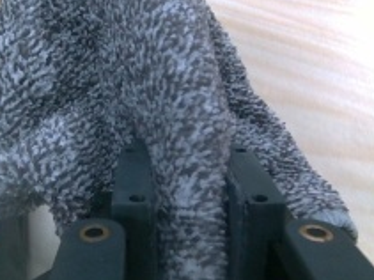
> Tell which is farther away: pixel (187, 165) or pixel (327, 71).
pixel (327, 71)
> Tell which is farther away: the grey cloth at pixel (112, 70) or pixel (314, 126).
pixel (314, 126)
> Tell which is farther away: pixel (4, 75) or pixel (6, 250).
pixel (6, 250)
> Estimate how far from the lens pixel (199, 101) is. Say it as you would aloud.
seven centimetres
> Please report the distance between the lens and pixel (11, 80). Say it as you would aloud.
eight centimetres
